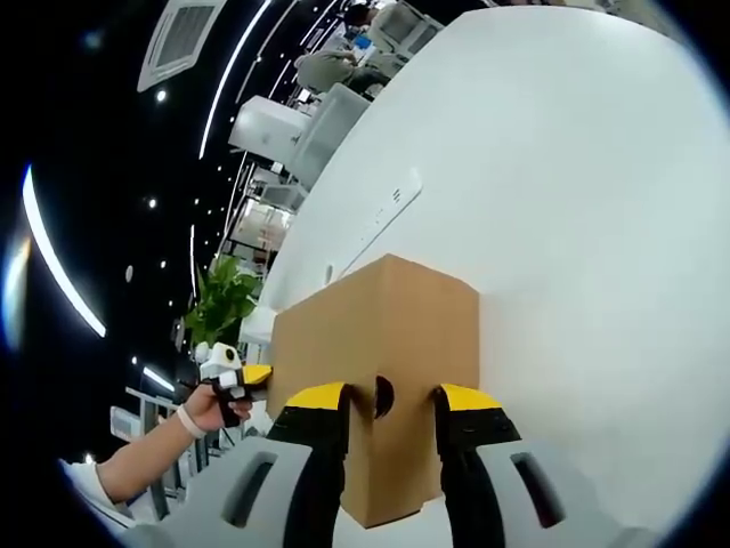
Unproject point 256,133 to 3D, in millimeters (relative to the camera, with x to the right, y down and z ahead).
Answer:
(-2455, -2894, 3669)

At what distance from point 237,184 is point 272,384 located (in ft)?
18.665

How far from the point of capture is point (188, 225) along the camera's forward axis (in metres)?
3.991

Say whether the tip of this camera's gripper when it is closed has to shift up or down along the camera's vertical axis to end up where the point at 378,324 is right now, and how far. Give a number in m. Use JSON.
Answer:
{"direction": "up", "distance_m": 0.033}

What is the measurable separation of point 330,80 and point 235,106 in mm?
3416

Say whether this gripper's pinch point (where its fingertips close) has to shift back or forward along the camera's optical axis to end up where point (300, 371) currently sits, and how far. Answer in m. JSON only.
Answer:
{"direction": "forward", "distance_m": 0.066}

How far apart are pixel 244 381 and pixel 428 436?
0.278 meters

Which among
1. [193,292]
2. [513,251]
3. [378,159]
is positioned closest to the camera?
[513,251]

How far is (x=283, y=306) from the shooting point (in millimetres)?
730

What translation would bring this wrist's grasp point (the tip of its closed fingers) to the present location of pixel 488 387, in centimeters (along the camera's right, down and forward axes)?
(6.7, 2.3, 2.0)

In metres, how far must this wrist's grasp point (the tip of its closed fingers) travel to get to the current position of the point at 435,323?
0.036

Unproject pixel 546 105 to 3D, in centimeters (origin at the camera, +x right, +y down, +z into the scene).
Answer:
(16.6, -17.1, 14.6)

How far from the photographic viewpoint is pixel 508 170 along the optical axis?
181 mm

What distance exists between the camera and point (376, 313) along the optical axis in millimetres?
119

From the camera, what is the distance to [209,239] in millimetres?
4629

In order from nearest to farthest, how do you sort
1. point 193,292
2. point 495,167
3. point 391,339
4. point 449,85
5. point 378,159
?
point 391,339 → point 495,167 → point 449,85 → point 378,159 → point 193,292

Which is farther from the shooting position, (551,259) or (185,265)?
(185,265)

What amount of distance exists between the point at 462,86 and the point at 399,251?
0.286m

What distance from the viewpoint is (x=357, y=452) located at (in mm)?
96

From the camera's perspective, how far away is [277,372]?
26.9 centimetres

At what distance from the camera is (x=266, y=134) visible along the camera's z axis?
3741mm

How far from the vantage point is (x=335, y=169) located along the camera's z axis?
2.265 feet

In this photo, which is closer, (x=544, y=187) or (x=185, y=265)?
(x=544, y=187)

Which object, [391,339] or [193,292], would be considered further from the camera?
[193,292]

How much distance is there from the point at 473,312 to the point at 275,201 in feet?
8.435

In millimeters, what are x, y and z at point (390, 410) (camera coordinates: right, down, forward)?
(5, 62, 101)

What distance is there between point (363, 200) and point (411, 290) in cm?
33.6
